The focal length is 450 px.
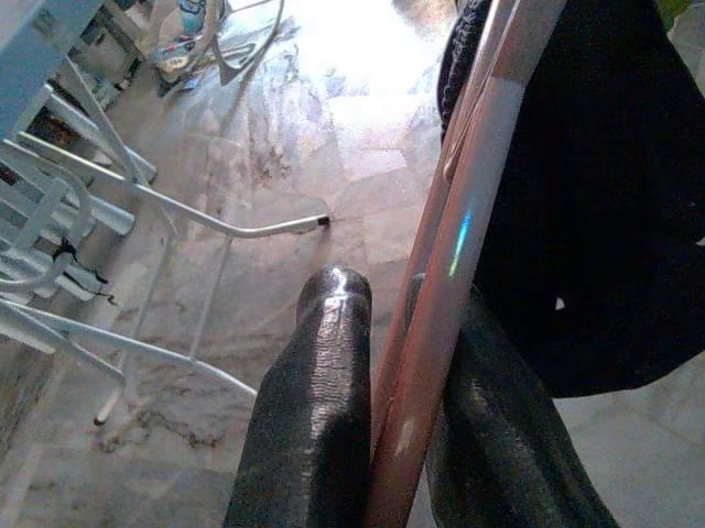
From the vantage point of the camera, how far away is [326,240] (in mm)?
1093

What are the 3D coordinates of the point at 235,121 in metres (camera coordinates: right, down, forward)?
(-0.418, -0.481, 1.550)

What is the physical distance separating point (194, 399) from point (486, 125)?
43.00 inches

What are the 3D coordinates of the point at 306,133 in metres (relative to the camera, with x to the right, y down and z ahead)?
(-0.147, -0.380, 1.341)

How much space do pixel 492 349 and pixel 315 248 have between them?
1041 millimetres

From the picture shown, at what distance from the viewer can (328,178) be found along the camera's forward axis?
3.941 feet

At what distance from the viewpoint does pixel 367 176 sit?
114.1cm

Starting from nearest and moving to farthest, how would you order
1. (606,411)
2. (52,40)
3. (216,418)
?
(52,40), (606,411), (216,418)

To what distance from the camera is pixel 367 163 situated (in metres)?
1.17

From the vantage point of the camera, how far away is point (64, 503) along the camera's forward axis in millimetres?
1043

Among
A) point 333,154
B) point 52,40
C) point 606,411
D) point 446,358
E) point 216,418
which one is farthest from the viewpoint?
point 333,154

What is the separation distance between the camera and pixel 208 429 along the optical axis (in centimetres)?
97.2

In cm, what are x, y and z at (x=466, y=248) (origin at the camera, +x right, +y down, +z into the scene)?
(1.6, -0.2, 6.5)

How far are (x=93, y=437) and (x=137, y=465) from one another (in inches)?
7.46

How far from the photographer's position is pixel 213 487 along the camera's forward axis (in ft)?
2.95

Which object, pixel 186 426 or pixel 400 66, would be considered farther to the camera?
pixel 400 66

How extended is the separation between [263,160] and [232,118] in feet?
1.03

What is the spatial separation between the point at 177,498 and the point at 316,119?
1.05 m

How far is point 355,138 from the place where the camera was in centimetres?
123.8

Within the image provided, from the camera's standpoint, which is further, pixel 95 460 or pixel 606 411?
pixel 95 460

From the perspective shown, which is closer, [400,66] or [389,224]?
[389,224]

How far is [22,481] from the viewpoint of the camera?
3.737ft

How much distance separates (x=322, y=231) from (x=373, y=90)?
0.49 metres
